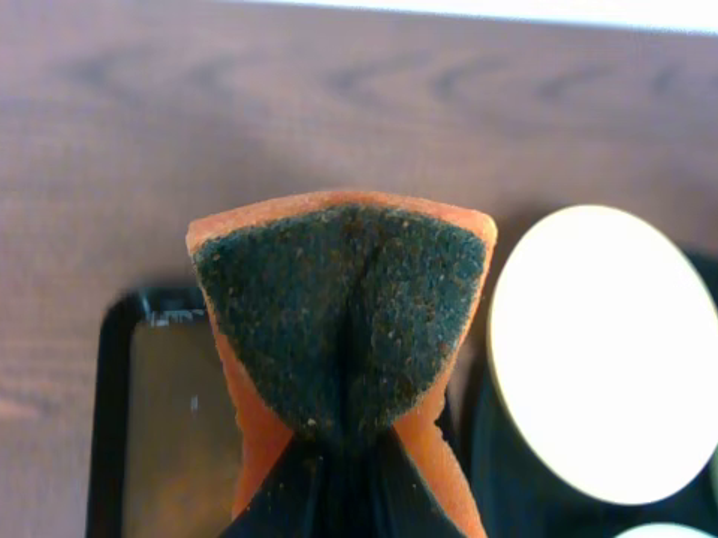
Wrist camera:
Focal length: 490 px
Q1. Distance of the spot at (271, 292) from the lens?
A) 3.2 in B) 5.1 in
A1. A

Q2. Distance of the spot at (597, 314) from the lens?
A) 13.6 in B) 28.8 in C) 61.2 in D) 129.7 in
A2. A

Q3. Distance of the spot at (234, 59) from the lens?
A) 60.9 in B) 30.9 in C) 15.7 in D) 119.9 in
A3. C

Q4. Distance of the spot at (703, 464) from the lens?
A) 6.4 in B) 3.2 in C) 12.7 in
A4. C

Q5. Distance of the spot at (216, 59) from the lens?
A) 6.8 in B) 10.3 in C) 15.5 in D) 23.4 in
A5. C

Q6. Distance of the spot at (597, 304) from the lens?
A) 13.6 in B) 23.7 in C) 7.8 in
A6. A

